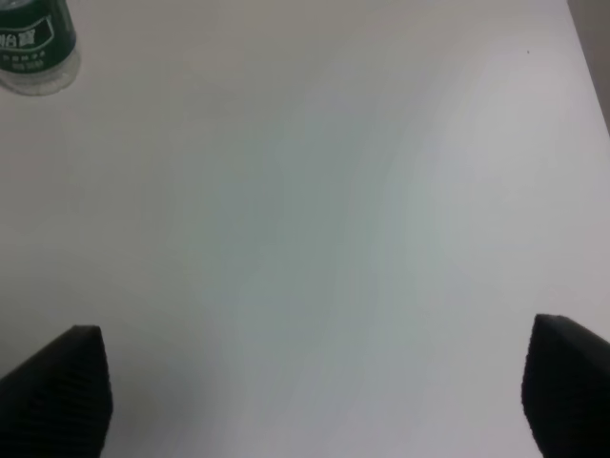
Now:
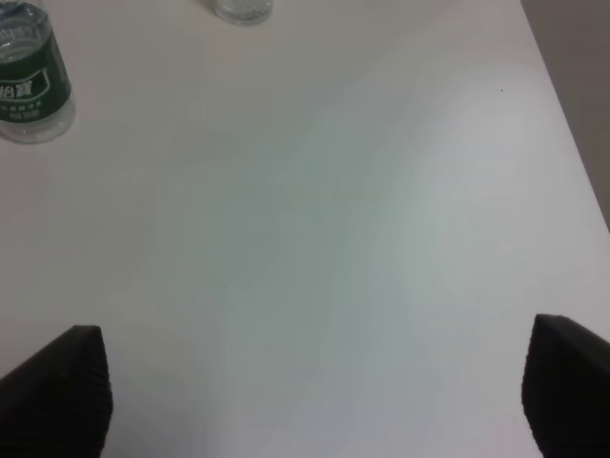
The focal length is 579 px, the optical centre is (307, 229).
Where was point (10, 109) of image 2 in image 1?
[12, 58]
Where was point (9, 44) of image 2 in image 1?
out of view
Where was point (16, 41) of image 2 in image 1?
out of view
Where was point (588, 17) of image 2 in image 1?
out of view
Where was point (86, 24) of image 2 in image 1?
out of view
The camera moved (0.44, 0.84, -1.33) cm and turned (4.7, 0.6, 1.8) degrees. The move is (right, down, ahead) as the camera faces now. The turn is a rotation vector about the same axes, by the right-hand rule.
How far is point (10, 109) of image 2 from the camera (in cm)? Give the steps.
Same point in image 1: (12, 58)
Lens distortion: small
Without the rotation = (12, 58) rotated by (-4.7, -0.6, -1.8) degrees = (6, 117)
Parallax in y = 117 - 109 = 8 px, too small to triangulate
Depth by eye: about 36.0 cm
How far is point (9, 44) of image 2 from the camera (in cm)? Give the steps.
Same point in image 1: out of view, so can't triangulate
Depth by eye: about 33.6 cm
